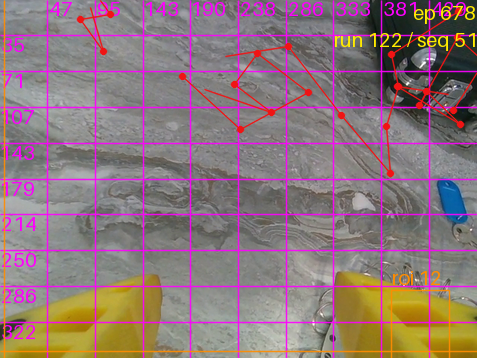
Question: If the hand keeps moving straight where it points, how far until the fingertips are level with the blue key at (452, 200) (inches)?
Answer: about 6.8 inches

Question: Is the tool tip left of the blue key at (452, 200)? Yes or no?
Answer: yes

